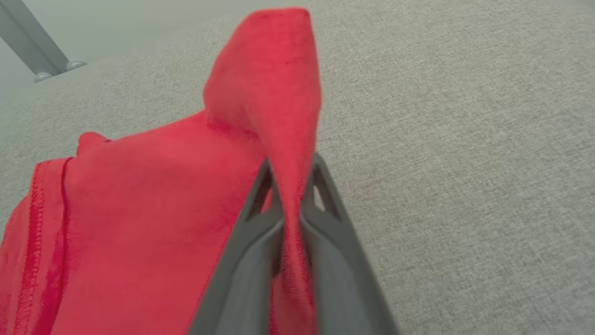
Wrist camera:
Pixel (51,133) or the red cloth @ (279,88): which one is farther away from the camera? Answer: Pixel (51,133).
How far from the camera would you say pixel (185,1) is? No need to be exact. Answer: Roughly 63 centimeters.
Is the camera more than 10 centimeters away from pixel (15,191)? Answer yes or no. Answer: Yes.
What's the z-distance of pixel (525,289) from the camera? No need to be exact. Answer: Roughly 17 centimeters.
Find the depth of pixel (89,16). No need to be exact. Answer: Roughly 61 centimeters.
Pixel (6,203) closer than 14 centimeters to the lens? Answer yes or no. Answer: No.
